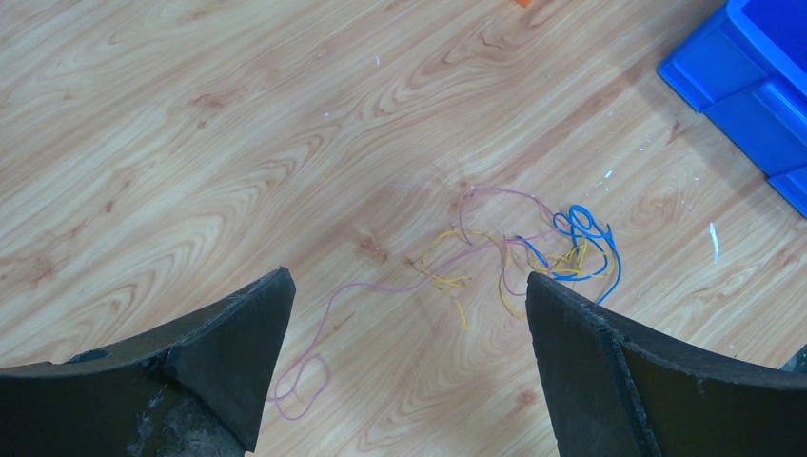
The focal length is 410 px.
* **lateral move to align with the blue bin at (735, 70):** right 24 cm
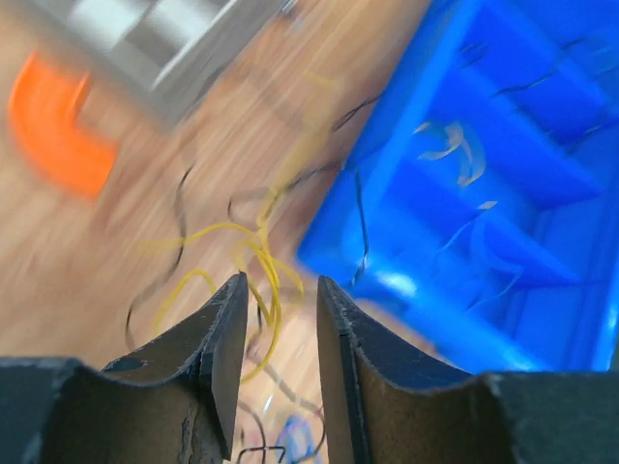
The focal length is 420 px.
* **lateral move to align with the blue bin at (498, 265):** right 17 cm
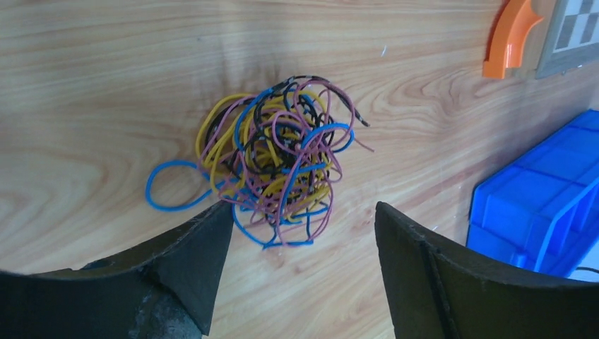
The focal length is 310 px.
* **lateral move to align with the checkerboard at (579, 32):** right 29 cm
